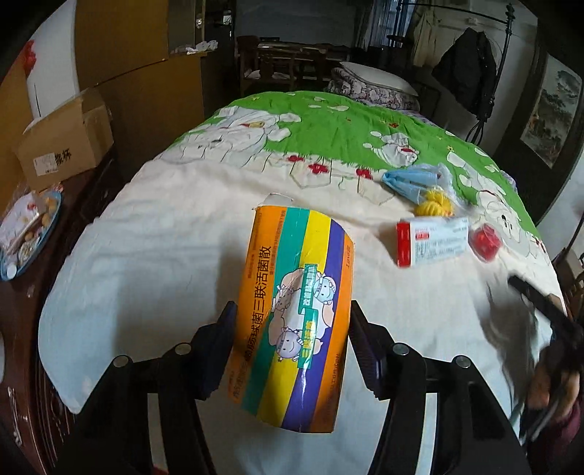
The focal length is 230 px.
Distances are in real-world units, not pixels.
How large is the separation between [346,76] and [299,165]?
5.845ft

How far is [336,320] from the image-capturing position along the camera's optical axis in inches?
3.85

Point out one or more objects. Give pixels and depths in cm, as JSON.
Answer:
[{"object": "bed", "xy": [182, 227], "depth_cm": 21.6}]

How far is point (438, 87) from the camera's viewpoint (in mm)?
1443

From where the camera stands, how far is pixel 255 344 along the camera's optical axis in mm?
95

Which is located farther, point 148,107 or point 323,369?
point 148,107

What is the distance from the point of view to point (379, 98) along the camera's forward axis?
1451 mm

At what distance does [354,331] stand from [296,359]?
0.108ft

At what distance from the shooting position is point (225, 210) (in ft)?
0.77

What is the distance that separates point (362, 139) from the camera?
1.259 feet

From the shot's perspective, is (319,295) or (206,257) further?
(206,257)

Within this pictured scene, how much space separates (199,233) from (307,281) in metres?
0.15

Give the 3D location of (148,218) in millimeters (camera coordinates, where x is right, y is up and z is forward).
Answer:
(-167, 34, 219)

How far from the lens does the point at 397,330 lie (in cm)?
17.0

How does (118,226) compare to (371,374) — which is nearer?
(371,374)

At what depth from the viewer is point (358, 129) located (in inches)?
16.34

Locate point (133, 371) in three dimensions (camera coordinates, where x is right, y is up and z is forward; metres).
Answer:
(-0.061, -0.047, 0.059)
